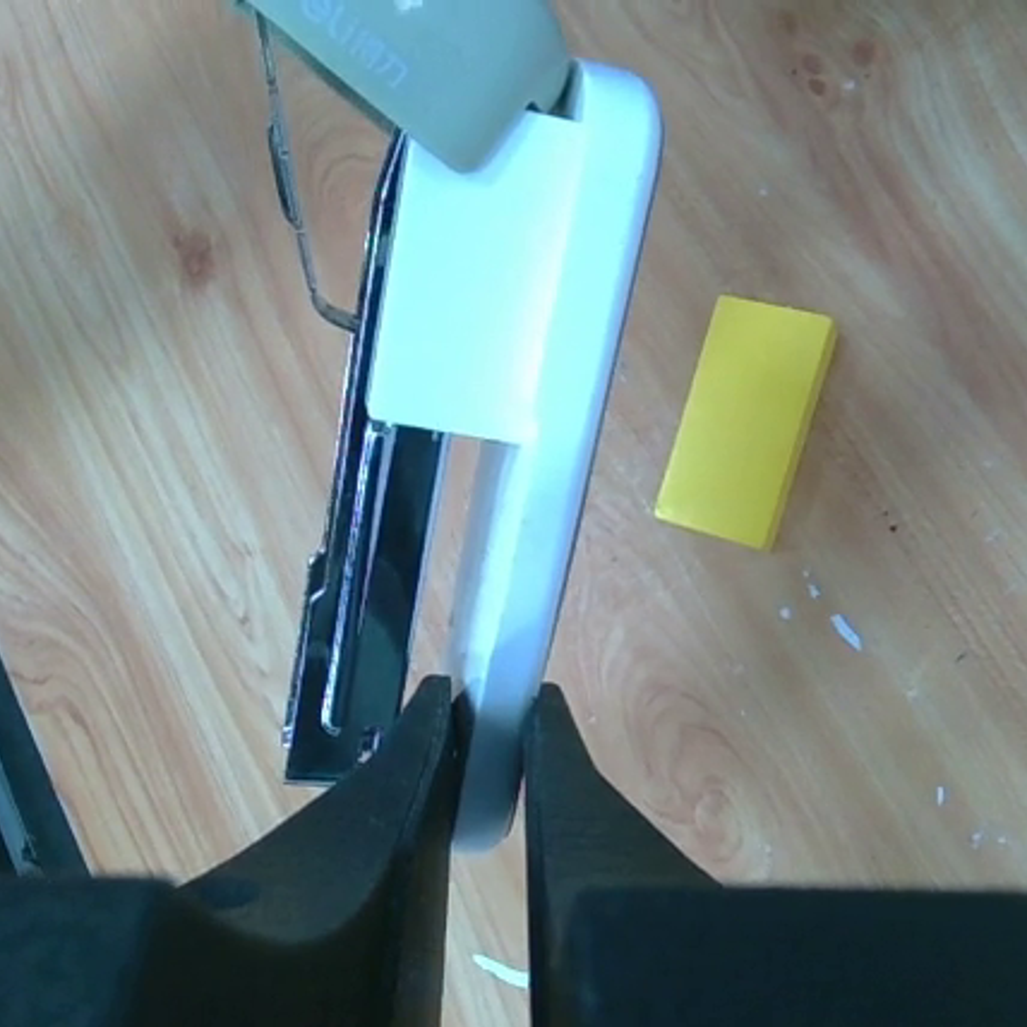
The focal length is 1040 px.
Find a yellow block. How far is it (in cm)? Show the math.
Position in the image: (747, 421)
Opposite edges: (711, 537), (781, 305)
Size in the image = √((781 - 711)² + (537 - 305)²) = 242 px
Physical size ≈ 5.1 cm
Distance from the camera = focal length · physical size / size in the image = 1040 · 5.1 / 242 = 21.9 cm
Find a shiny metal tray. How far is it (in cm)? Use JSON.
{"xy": [353, 613], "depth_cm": 13.3}
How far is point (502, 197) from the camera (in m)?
0.115
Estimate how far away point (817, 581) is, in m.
0.222
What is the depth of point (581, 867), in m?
0.082
